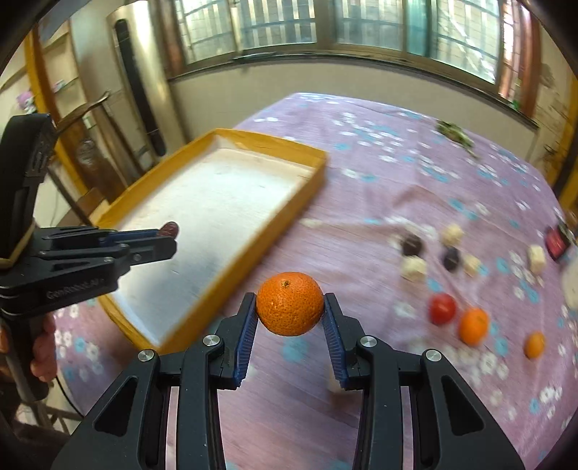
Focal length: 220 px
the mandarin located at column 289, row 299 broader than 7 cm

No.

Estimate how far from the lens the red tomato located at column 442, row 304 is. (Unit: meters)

~0.156 m.

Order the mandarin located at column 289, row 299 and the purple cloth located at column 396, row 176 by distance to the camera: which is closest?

The mandarin.

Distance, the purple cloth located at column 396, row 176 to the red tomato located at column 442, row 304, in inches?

~8.4 in.

